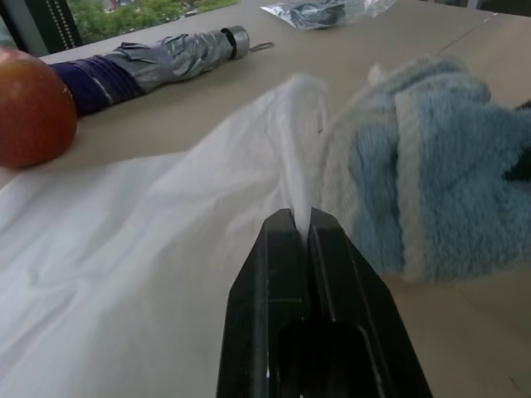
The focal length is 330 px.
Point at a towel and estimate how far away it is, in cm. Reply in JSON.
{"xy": [423, 191], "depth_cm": 11.1}
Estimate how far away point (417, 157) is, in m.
0.109
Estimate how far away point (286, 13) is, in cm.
52.6
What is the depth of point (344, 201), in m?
0.114
